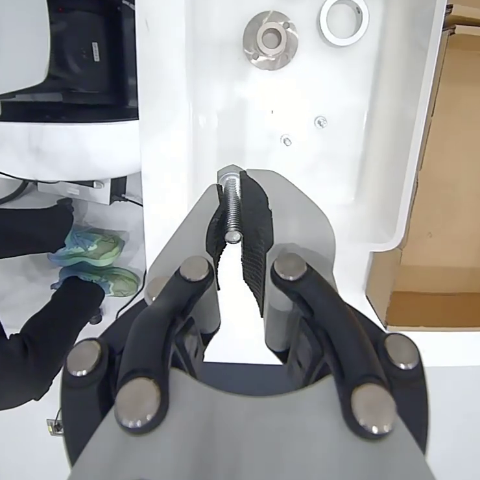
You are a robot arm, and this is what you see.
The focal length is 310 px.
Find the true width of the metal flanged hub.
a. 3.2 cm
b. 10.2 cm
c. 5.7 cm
c.
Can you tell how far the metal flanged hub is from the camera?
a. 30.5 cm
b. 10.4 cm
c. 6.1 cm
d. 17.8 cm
a.
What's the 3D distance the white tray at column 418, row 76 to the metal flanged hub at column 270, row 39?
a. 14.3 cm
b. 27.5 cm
a.
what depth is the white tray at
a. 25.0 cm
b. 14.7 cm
a.
